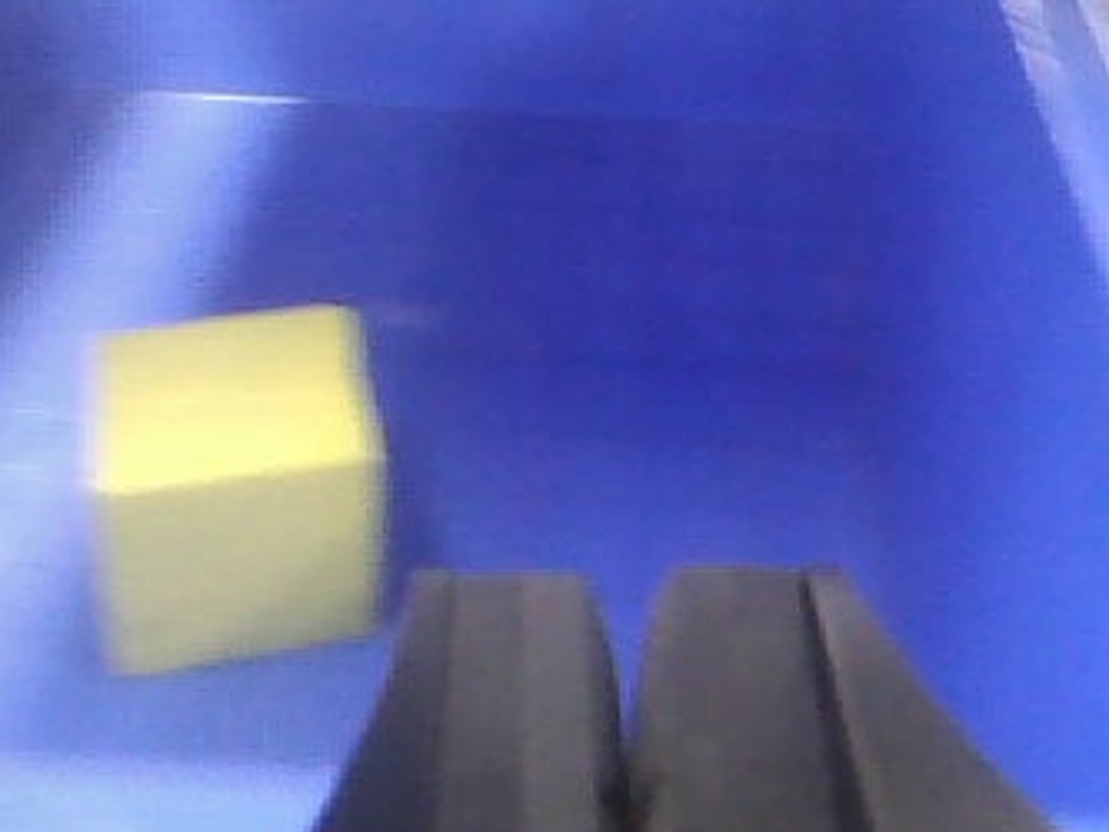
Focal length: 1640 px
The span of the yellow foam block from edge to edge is 6 cm.
